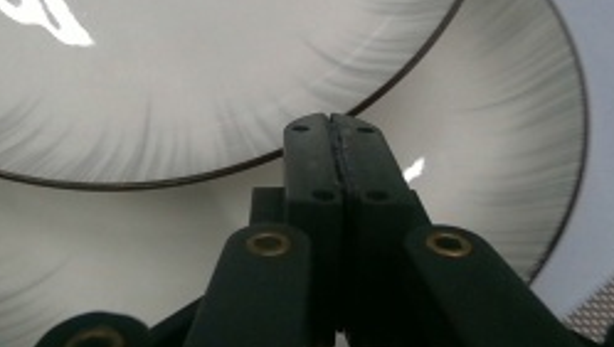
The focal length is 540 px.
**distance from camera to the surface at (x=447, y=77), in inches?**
That's 6.4 in.

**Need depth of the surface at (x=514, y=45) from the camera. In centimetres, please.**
I'd estimate 15.2 cm.

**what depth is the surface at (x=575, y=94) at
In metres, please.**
Estimated at 0.134 m.

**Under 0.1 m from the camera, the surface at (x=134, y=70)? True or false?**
False.

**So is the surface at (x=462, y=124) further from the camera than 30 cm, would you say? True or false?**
False.

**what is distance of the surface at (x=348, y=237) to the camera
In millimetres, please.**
Maybe 80 mm.

